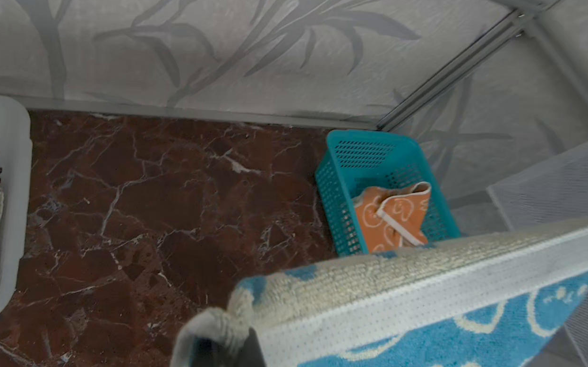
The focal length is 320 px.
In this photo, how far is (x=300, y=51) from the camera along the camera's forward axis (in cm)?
61.6

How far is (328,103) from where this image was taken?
80.4 centimetres

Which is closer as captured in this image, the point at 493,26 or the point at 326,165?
the point at 326,165

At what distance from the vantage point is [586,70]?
0.641 m

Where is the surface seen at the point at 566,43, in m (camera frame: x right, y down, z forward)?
(0.466, -0.234, 0.656)

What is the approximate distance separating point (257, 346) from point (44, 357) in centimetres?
44.3

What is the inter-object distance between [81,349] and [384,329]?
16.88 inches

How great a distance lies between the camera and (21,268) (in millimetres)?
375

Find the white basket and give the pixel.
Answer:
(13,158)

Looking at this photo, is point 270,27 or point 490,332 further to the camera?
point 270,27

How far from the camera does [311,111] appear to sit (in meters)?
0.808

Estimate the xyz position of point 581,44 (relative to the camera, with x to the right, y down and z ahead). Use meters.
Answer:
(0.483, -0.230, 0.651)

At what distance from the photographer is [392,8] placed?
597 millimetres

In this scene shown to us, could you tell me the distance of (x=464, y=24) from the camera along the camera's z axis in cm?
69.9

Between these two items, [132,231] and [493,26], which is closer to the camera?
[132,231]

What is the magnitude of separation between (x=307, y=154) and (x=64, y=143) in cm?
49.2

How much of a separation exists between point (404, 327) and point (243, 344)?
8.0 cm

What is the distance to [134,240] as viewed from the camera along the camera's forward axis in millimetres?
470
